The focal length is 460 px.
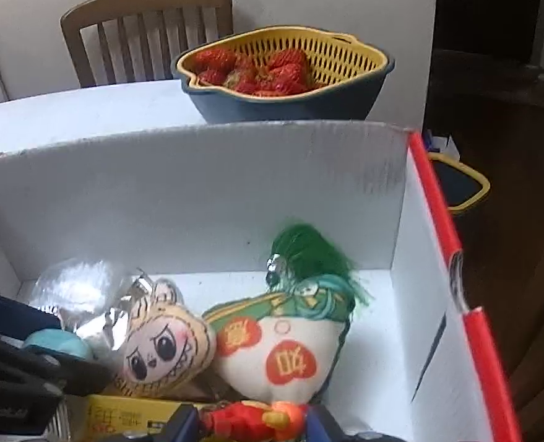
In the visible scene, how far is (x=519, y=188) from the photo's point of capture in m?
1.620

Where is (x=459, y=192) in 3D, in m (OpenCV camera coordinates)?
(0.510, -0.092, 1.195)

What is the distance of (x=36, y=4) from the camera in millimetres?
1111

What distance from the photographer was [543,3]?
2.278 metres

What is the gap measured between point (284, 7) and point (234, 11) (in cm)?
13.3

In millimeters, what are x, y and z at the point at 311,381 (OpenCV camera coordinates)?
(18, 70, 194)

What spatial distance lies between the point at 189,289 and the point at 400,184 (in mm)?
151

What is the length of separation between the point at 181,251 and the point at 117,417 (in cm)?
13.2

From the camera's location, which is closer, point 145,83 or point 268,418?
point 268,418

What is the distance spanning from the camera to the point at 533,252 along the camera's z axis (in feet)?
4.437

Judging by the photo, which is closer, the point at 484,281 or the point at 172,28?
the point at 172,28

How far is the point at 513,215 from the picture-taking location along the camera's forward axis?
4.899ft

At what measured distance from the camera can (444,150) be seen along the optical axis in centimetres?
144.5

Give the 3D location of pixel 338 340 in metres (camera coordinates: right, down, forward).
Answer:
(0.031, 0.055, 0.210)

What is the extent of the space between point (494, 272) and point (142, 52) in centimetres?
119.2

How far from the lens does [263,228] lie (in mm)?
287

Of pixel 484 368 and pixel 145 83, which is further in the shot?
pixel 145 83

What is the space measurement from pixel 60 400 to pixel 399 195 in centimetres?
20.9

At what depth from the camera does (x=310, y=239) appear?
0.279 meters

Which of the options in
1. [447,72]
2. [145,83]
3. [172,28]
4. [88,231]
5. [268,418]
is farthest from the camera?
[447,72]

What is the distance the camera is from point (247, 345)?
0.202 meters

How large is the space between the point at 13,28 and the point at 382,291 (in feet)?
4.482

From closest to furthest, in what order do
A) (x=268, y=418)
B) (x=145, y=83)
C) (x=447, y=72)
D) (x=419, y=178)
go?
(x=268, y=418), (x=419, y=178), (x=145, y=83), (x=447, y=72)
